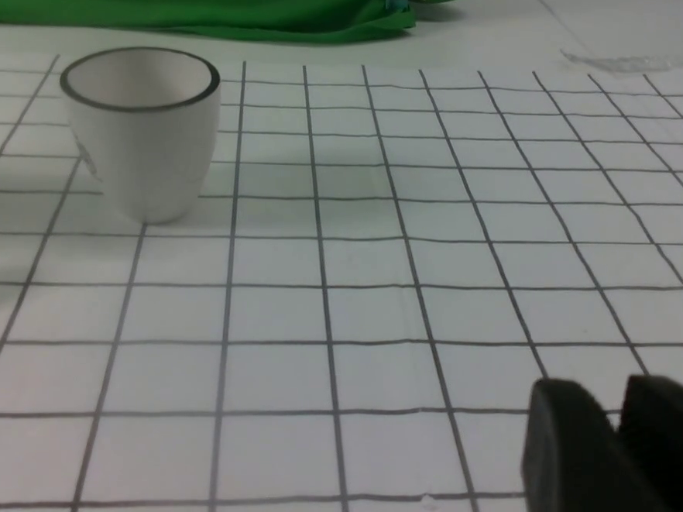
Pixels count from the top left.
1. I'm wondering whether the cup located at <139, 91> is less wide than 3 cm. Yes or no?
No
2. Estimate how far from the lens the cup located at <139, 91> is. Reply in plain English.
From where the picture was taken, the cup located at <139, 91> is about 381 mm away.
